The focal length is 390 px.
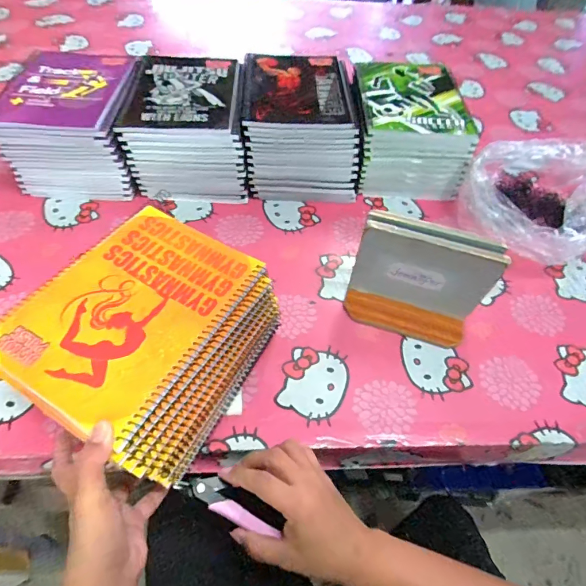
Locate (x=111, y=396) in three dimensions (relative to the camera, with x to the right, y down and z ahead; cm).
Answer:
(-13.8, 7.9, 30.0)

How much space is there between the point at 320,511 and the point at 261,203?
42.5 centimetres

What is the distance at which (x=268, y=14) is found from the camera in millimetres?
1025

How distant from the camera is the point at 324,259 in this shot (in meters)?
0.54

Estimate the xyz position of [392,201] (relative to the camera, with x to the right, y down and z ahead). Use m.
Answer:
(0.153, -0.142, 0.608)

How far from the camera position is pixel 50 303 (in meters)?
0.34

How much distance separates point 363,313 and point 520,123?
1.908 feet

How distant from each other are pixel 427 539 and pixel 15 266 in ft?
2.67

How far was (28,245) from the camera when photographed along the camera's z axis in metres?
0.53

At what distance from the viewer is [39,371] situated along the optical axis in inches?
12.01

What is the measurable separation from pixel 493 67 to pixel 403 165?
1.847 feet

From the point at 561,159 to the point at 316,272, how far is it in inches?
13.73

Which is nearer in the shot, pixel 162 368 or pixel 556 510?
pixel 162 368

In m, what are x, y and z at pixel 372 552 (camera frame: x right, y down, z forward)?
(0.065, 0.211, 0.320)

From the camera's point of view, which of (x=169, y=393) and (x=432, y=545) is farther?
(x=432, y=545)

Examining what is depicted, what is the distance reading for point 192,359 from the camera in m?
0.33

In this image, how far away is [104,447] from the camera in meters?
0.28

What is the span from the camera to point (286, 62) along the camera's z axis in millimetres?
611

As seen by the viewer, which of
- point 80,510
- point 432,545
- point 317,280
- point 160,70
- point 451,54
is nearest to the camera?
point 80,510

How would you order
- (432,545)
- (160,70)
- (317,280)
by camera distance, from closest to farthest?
(317,280) < (160,70) < (432,545)

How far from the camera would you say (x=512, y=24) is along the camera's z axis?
1053mm

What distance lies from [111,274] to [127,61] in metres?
0.42
